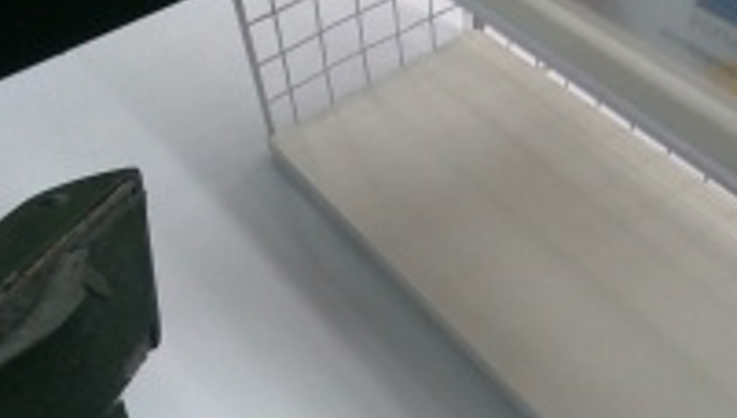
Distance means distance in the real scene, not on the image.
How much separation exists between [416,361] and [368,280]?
0.051m

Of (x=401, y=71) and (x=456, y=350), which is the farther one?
(x=401, y=71)

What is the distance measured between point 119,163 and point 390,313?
0.191m

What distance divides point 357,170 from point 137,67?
0.619 feet

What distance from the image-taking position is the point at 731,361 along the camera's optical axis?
327 mm

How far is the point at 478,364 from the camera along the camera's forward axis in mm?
349

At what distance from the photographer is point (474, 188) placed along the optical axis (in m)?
0.407

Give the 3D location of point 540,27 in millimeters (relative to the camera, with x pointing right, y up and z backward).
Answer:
(44, 46, -197)

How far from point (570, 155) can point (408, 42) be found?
14.4 centimetres

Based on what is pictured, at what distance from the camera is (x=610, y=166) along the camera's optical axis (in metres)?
0.406

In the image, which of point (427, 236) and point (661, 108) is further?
point (427, 236)

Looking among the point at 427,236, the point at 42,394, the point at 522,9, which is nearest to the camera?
the point at 42,394

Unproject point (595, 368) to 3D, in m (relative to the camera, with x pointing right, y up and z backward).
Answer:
(0.096, -0.067, -0.333)

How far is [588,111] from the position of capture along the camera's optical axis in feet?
1.420

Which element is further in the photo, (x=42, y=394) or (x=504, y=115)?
(x=504, y=115)

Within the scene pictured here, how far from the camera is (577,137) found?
1.383 ft

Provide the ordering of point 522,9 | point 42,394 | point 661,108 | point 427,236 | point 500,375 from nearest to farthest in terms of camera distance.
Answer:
point 42,394, point 661,108, point 522,9, point 500,375, point 427,236

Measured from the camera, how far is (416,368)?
1.184ft

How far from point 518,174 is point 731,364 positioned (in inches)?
5.51

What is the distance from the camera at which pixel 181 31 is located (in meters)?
0.548

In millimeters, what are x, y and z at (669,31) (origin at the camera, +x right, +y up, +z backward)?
(64, 38, -163)

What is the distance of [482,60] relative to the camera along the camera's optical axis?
0.474m
